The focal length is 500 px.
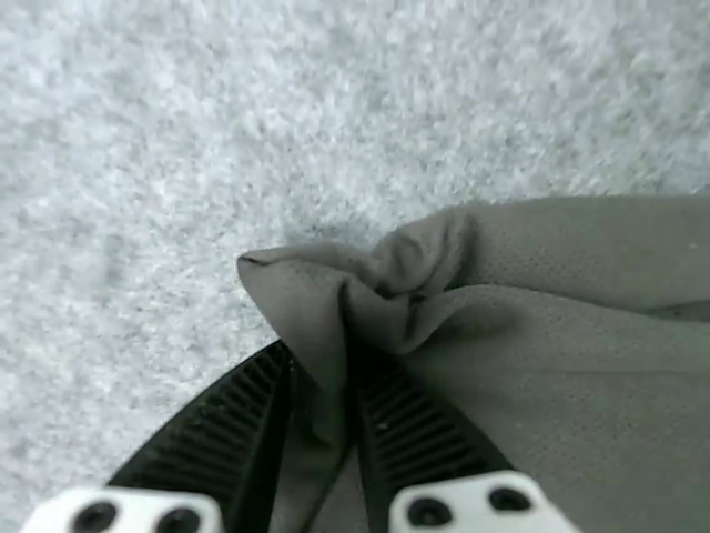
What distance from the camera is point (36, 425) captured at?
135mm

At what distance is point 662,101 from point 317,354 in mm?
93

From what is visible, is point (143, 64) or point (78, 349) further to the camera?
point (78, 349)

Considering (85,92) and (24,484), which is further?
(24,484)

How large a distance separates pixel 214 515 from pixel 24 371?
8.7 centimetres

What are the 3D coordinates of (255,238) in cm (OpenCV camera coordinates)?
(-2.0, -0.5, 11.8)

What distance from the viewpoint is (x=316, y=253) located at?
0.356ft

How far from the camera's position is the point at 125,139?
110 mm

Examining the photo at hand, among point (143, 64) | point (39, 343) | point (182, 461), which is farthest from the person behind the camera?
point (39, 343)

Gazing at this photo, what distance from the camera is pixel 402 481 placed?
8.0 centimetres

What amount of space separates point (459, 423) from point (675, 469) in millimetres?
75

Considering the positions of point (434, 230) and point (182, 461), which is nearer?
point (182, 461)

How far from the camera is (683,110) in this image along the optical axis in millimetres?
109

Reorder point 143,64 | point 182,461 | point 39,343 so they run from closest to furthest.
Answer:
point 182,461, point 143,64, point 39,343

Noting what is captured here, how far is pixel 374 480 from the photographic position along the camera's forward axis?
0.273 ft

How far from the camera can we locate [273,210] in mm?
115

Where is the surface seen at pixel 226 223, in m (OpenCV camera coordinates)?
(-0.026, -0.008, 0.116)

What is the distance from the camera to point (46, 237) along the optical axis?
0.117 metres

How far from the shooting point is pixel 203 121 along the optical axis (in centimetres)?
10.8

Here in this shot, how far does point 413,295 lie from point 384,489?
0.043 m

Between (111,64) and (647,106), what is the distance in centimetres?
11.3

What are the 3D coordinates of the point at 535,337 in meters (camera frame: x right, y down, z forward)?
(0.043, 0.017, 0.112)
